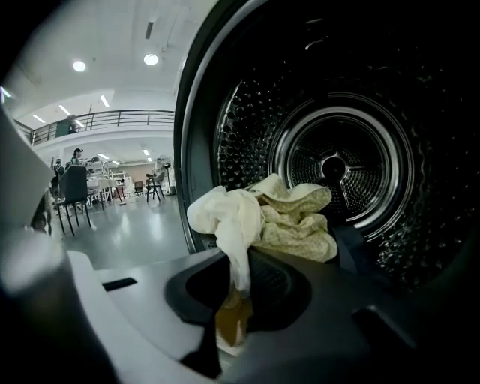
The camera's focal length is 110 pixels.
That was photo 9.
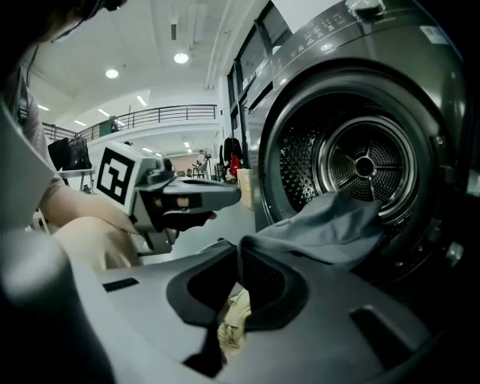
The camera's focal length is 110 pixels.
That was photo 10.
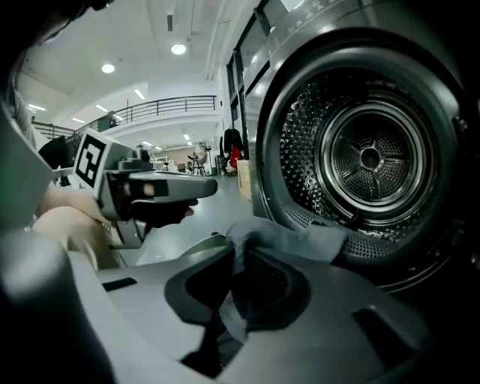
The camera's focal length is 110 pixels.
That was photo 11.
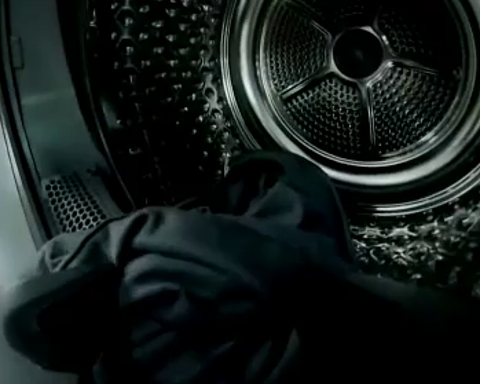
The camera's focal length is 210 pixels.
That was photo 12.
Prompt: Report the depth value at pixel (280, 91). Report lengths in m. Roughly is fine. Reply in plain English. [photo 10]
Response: The camera is separated from pixel (280, 91) by 0.2 meters.

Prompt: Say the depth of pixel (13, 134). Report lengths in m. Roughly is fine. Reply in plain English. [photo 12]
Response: The estimated depth of pixel (13, 134) from the camera is 0.1 meters.

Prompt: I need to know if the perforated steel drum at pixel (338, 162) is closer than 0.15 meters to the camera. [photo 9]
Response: No

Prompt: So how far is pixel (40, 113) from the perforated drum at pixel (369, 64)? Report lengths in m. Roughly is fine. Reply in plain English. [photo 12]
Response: The vector from pixel (40, 113) to the perforated drum at pixel (369, 64) has a length of 0.5 meters.

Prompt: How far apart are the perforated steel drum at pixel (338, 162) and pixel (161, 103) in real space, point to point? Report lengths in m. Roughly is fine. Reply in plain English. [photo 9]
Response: Taking depth into account, the perforated steel drum at pixel (338, 162) and pixel (161, 103) are 6.2 meters apart.

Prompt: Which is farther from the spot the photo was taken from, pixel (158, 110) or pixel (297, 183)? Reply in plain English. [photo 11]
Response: Between pixel (158, 110) and pixel (297, 183), the one lying at greater depth is pixel (158, 110).

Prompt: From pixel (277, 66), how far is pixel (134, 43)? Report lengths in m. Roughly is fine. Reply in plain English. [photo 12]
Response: As the crow flies, pixel (277, 66) to pixel (134, 43) is 0.3 meters.

